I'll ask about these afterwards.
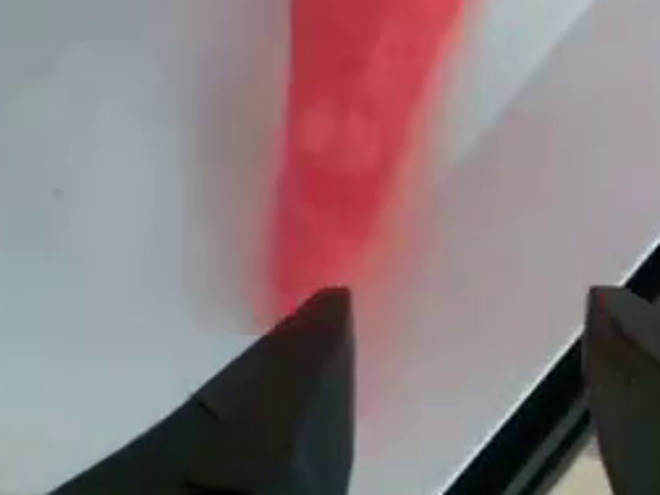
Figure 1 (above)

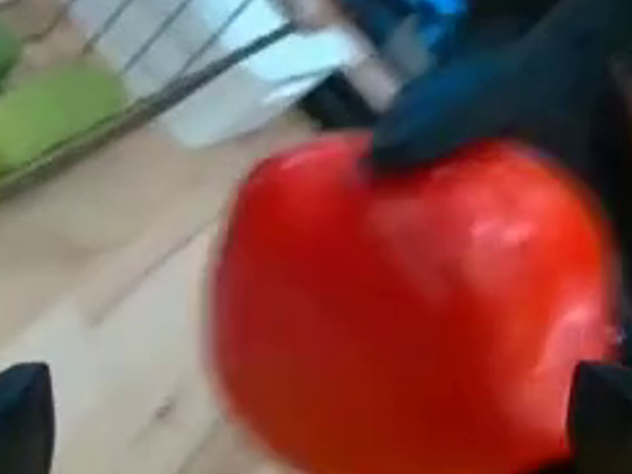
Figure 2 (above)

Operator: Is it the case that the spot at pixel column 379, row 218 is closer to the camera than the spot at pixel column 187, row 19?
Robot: Yes.
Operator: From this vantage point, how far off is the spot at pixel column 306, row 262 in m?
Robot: 0.148
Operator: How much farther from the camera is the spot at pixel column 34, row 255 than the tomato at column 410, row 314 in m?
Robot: 0.259
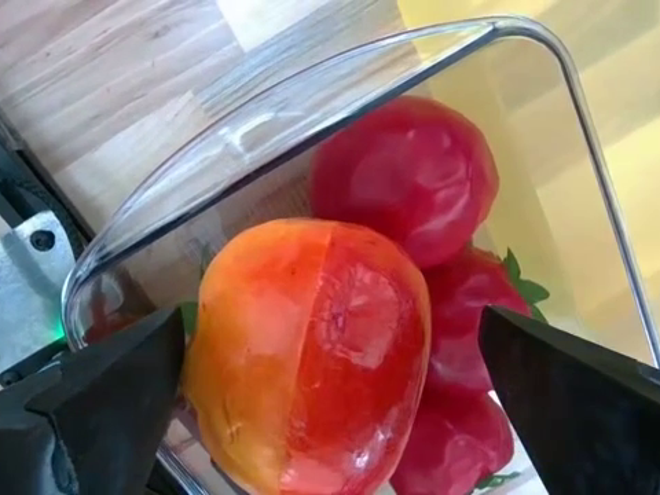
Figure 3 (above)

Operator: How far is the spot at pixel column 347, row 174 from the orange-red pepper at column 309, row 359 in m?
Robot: 0.077
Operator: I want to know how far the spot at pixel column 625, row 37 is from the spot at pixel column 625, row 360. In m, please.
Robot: 0.215
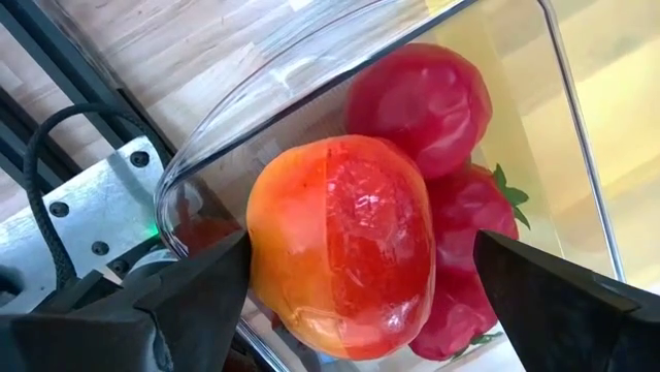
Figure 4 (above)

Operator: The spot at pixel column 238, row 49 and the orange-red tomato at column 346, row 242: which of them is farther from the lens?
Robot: spot at pixel column 238, row 49
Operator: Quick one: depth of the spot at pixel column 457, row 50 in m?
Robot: 0.206
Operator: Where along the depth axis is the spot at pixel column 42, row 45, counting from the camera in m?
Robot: 0.157
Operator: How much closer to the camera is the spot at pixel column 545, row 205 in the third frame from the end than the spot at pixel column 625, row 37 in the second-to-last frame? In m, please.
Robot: 0.084
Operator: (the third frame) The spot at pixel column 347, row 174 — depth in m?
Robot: 0.150
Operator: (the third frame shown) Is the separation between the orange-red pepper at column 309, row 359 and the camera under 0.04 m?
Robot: No.
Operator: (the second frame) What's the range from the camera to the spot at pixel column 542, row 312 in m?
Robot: 0.140
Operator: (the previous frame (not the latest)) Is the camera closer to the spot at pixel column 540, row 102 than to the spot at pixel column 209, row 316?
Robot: No.
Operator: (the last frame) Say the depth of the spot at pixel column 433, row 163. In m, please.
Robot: 0.147
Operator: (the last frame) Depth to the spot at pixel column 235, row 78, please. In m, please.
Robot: 0.194
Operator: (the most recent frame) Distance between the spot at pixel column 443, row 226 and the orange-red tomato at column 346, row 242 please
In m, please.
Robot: 0.102
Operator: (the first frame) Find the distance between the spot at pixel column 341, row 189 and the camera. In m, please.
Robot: 0.189
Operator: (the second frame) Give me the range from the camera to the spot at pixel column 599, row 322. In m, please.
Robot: 0.147
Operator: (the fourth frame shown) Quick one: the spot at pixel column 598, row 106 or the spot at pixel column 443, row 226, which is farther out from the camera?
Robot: spot at pixel column 598, row 106
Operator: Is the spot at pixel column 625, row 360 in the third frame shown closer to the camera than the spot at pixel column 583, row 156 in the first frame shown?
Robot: Yes.
